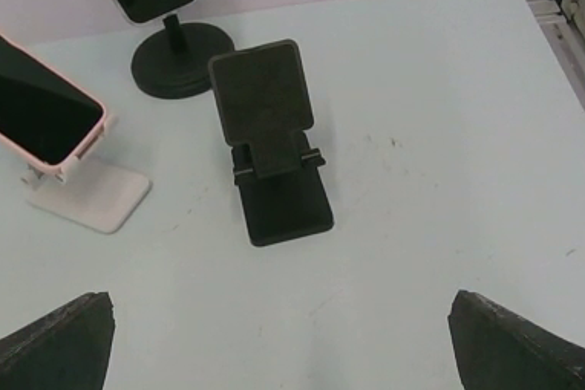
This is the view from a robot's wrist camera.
**Rotate the picture 90 degrees clockwise: which edge, bottom or top, is the tilted phone now closer to?
a: bottom b: top**
b: top

**Would nudging the tilted phone a little to the right in the camera's view make the gap between the tilted phone and the gripper smaller or larger?
a: larger b: smaller**
b: smaller

